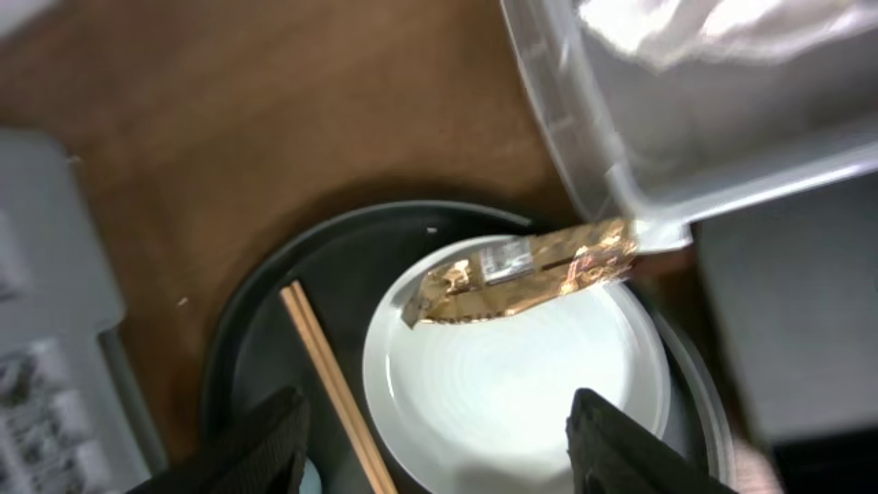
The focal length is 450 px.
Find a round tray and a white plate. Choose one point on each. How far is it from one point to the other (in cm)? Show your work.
Round tray: at (351, 254), depth ≈ 31.2 cm
White plate: at (471, 384), depth ≈ 30.3 cm
Gap in the image plane ≈ 12.1 cm
Depth gap = 31.2 - 30.3 = 0.9 cm
Distance = sqrt(gap in the image plane^2 + depth gap^2) = sqrt(12.1^2 + 0.9^2) = 12.1 cm
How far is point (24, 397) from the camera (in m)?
0.293
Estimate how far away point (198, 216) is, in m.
0.344
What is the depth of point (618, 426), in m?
0.074
